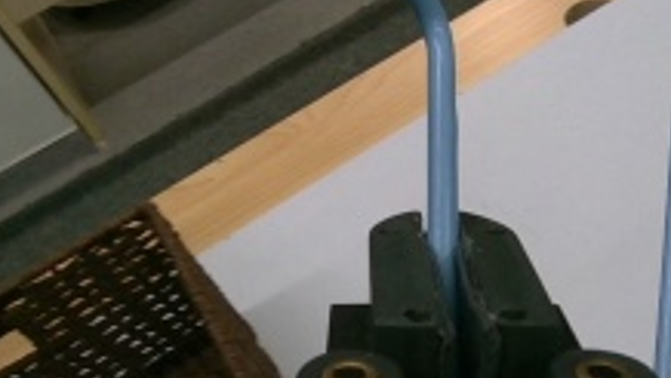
> Is point <226, 321> farther from the camera than point <592, 118>?
No
> Is point <207, 29> more distant from the camera than 67 cm?
Yes
> Give me the depth of point <330, 164>. In cm, please.
~51.1 cm
> What's the depth to point <527, 219>? In cm, please.
~41.2 cm
> Please report the distance between the lens and point <404, 185>. In cm, please.
~45.5 cm
> Estimate depth: point <216, 90>. In cm, please.
~151.3 cm
> How far would I have to move to get from point <207, 29> to point <330, 164> in a straight line? In cm, please.
~125.3 cm
> Could you tell me how far apart point <592, 118> and point <226, 321> really are? In cm, please.
~28.4 cm
